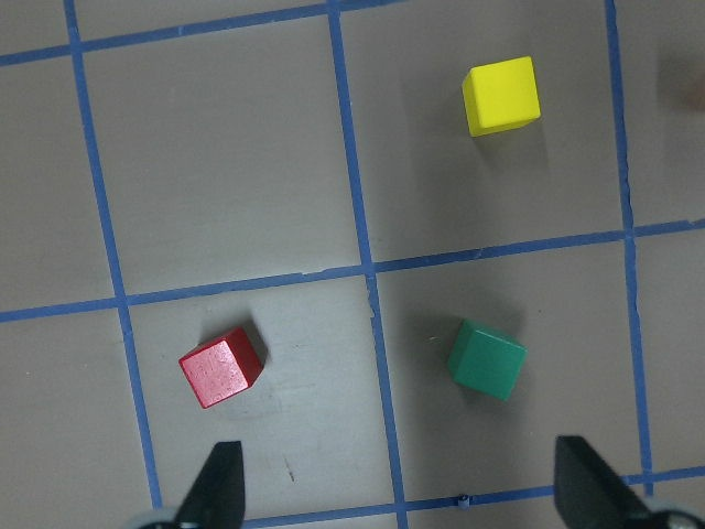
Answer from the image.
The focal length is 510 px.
If the camera swivels sideways, in which direction, left or right, is the red block seen at 224,366 lost before it is ever centred?
Answer: right
Tearing strips off a print of this image starting at its bottom, which of the red block seen at 224,366 or the yellow cube seen at 500,94 is torn away first?
Answer: the red block
To keep the red block seen at 224,366 in the shot while discarding one half, left or right, which half goes?
Answer: right
Suppose the arm on whichever side of the frame is closer handles the yellow cube seen at 500,94. Is that the right-side arm?
Answer: yes
